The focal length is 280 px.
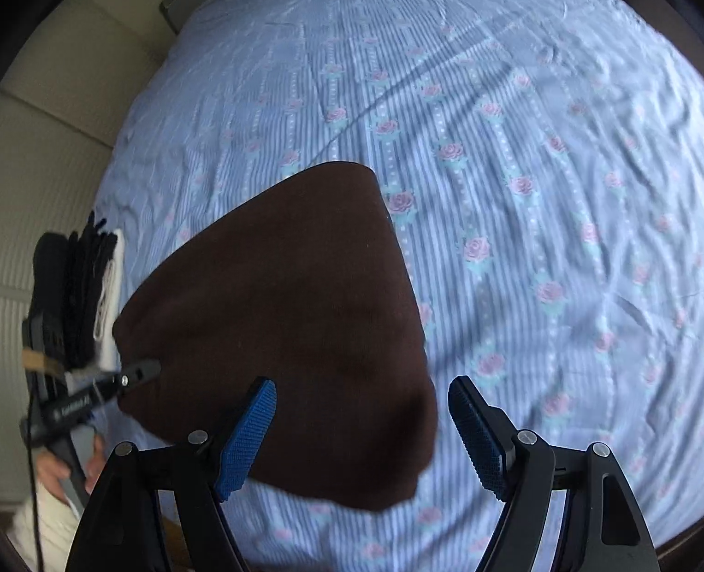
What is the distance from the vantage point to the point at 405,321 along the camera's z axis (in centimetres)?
19.6

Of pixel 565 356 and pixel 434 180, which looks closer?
pixel 565 356

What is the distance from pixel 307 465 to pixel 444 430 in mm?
108

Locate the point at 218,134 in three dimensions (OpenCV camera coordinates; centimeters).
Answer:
(-18.6, -21.3, 32.4)

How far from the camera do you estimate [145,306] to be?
0.24m

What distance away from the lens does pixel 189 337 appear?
0.22 metres

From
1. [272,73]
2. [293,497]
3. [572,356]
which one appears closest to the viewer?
[572,356]

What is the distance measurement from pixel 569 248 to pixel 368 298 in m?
0.17

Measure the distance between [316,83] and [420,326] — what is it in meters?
0.30

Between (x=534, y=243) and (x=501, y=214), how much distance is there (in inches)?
1.36

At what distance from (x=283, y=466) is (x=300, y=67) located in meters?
0.45

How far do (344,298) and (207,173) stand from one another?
26.2 centimetres

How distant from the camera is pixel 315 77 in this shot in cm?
28.1

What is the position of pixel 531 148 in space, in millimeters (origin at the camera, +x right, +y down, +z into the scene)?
(156, -124, 192)

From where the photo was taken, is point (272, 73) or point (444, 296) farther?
point (272, 73)

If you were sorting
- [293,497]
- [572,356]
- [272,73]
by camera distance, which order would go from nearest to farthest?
[572,356]
[293,497]
[272,73]

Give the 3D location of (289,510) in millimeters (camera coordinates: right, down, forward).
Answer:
(-63, 217, 208)

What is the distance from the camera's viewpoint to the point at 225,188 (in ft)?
0.95

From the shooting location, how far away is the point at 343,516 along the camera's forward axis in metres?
0.19

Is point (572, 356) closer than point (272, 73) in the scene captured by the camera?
Yes

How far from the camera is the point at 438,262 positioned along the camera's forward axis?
8.18 inches

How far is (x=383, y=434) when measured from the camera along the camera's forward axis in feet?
0.58

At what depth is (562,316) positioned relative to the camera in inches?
6.67
